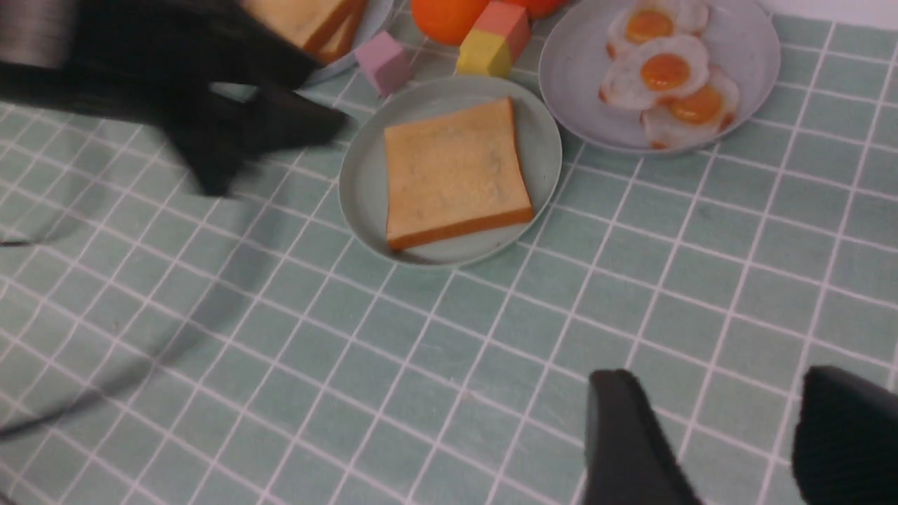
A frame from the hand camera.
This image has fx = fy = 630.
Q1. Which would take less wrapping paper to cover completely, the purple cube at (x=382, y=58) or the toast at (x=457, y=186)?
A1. The purple cube.

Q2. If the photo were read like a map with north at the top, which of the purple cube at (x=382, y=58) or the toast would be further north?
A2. The purple cube.

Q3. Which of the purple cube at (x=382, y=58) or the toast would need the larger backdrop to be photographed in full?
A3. The toast.

